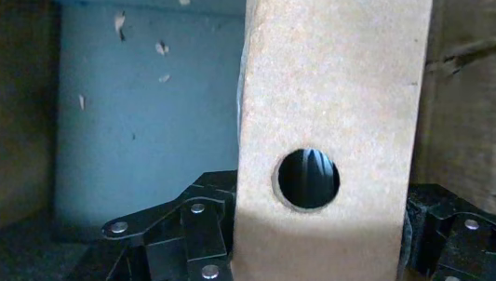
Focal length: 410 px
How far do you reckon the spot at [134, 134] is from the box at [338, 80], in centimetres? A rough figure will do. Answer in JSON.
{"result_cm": 22}
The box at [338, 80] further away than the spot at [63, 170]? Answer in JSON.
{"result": false}
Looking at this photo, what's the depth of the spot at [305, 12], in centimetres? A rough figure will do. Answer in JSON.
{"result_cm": 11}
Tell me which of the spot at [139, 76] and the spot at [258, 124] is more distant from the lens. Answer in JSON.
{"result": "spot at [139, 76]"}
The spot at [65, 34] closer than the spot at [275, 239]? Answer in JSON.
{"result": false}
